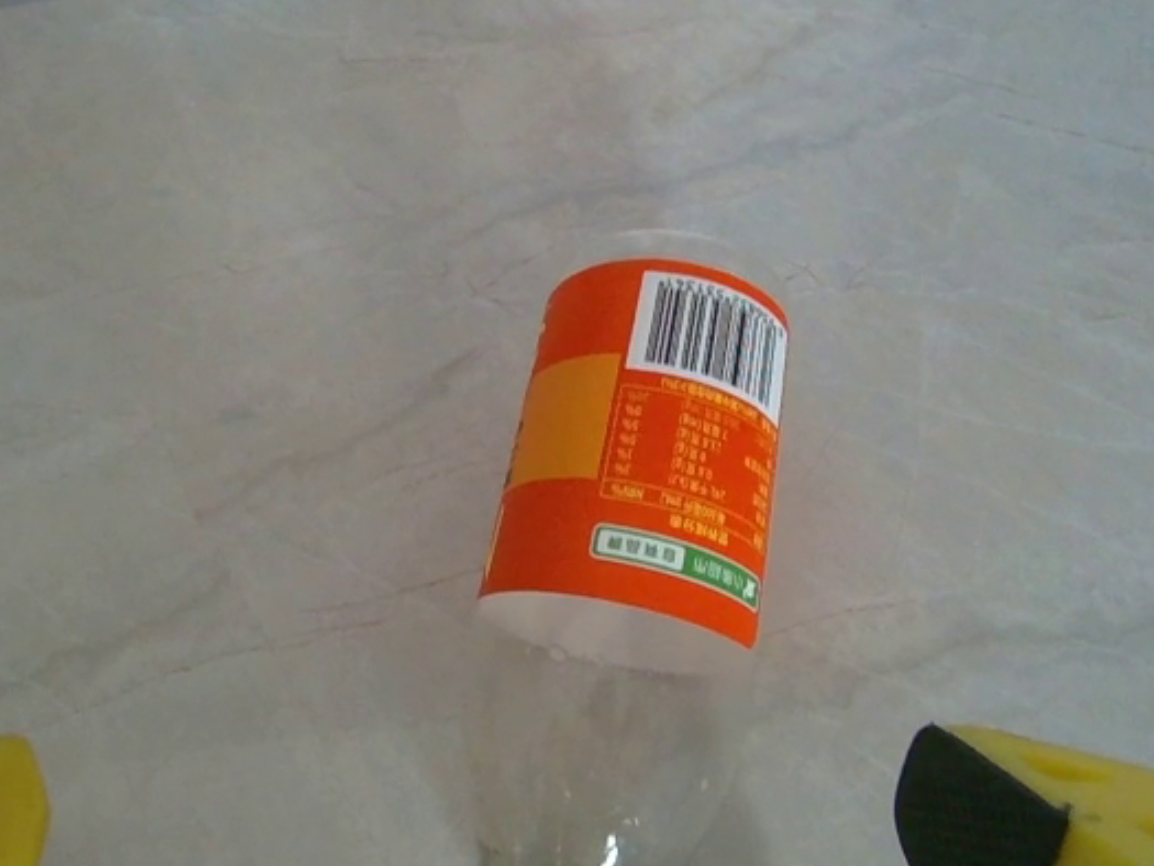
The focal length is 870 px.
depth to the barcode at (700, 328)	7 in
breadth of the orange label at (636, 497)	2 in
